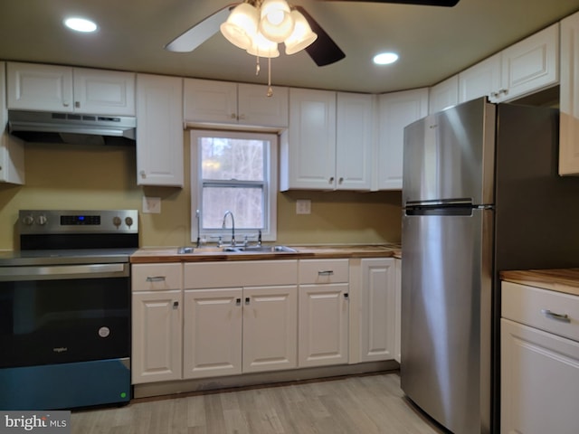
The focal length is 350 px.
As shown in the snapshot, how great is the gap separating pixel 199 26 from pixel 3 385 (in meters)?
2.21

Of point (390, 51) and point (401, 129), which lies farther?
point (401, 129)

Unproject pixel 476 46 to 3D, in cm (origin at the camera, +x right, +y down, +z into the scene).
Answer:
(111, -101, 209)

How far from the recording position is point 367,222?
3.21 metres

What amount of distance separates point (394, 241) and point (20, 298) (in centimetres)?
283

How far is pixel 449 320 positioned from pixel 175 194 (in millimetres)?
2092

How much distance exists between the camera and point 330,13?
1.73 meters

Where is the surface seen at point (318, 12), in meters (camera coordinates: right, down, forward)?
(0.14, -1.00, 1.72)

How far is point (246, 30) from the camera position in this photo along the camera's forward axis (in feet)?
4.36

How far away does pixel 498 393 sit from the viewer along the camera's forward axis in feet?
5.60

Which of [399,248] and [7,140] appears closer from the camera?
[7,140]

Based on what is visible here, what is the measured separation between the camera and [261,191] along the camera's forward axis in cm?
299

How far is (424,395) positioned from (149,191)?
2332mm

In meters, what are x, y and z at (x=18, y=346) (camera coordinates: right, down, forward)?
(-1.56, 0.75, 2.04)

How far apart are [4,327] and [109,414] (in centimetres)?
79

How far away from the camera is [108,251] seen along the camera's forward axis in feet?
7.73

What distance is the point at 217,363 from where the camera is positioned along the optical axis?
2326mm

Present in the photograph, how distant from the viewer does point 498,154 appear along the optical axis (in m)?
1.68

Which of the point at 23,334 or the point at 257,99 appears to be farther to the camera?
the point at 257,99

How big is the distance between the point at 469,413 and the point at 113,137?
2702 millimetres

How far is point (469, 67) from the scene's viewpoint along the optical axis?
2369 mm

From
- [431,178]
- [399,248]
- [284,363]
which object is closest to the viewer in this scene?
[431,178]

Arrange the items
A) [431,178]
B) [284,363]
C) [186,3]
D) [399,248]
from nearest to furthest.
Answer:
[186,3] → [431,178] → [284,363] → [399,248]
